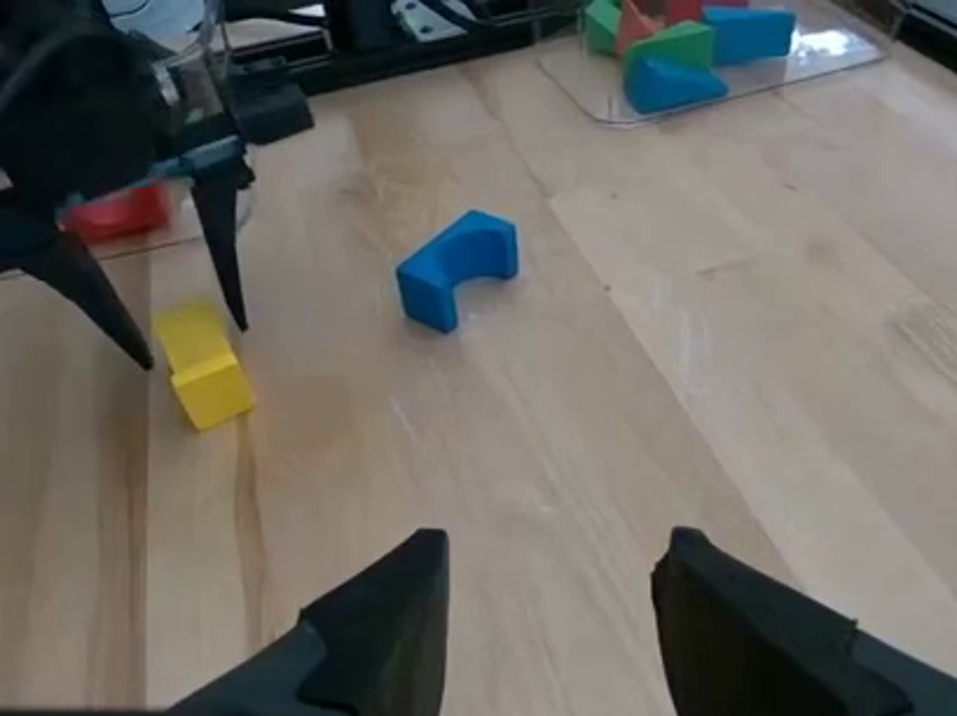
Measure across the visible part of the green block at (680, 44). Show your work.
True span ≈ 5.4 cm
Edge pixels: (635, 44), (712, 44)
Span in the image = 712 - 635 = 77 px
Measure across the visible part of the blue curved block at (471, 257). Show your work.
True span ≈ 7.0 cm
Edge pixels: (407, 314), (511, 223)
Span in the image = sqrt((511 - 407)^2 + (314 - 223)^2) = 138 px
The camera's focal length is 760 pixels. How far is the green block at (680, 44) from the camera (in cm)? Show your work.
Depth = focal length * true span / span in the image = 760 * 5.4 / 77 = 53.3 cm
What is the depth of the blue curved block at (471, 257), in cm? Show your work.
Depth = focal length * true span / span in the image = 760 * 7.0 / 138 = 38.6 cm
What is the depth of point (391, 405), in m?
0.350
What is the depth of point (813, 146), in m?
0.462
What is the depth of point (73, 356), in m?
0.396
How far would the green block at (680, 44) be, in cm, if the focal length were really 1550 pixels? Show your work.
Depth = focal length * true span / span in the image = 1550 * 5.4 / 77 = 108.7 cm
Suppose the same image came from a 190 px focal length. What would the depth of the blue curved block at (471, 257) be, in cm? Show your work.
Depth = focal length * true span / span in the image = 190 * 7.0 / 138 = 9.6 cm
